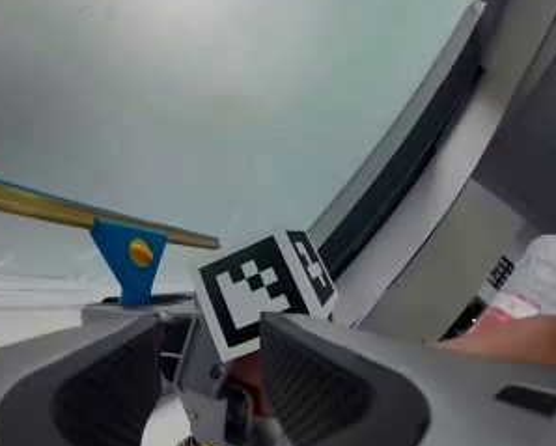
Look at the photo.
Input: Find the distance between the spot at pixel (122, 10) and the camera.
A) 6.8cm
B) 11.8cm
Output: B
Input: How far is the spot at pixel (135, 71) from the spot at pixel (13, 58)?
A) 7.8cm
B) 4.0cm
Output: A
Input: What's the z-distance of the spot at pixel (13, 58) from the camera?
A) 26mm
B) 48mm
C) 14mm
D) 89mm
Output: D
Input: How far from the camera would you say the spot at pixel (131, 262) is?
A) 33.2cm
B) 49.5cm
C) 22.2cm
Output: C
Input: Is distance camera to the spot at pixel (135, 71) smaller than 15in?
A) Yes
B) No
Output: A
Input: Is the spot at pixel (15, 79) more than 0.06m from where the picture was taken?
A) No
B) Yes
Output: B
